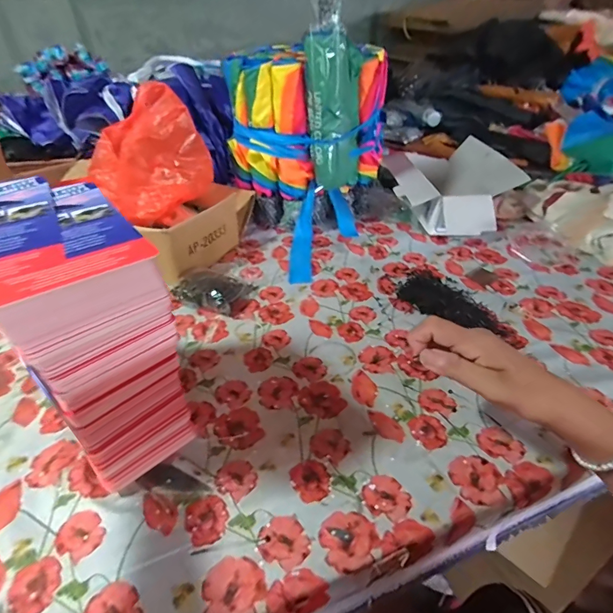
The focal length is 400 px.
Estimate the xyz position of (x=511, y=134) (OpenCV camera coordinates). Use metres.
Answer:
(0.521, -0.439, 0.993)

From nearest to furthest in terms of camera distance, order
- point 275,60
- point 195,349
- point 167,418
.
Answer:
point 167,418
point 195,349
point 275,60

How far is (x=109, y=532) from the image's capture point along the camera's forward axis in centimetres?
34.7

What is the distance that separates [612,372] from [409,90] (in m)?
1.14

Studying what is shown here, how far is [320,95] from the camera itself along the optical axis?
62.9 centimetres

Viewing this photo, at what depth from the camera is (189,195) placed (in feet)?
2.14

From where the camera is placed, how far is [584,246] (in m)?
0.68

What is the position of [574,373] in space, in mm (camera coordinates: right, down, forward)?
(319, 80, 473)

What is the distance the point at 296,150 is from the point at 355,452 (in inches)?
20.37

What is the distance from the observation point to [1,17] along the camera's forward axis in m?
1.99

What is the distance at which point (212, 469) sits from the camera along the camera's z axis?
391 millimetres

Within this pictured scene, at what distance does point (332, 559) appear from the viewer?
0.33 m

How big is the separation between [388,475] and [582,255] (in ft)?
1.82

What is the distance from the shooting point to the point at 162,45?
7.177 feet

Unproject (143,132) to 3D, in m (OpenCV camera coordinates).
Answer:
(-0.266, -0.285, 0.641)

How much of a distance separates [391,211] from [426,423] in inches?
18.96

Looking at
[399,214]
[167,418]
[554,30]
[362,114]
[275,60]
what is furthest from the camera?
[554,30]

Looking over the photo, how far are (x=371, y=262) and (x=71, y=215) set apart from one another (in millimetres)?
493

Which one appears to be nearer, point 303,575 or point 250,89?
point 303,575

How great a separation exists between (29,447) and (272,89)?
0.60 meters

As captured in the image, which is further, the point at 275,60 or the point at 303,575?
the point at 275,60

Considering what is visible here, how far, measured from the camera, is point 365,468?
387mm

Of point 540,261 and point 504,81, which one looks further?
point 504,81
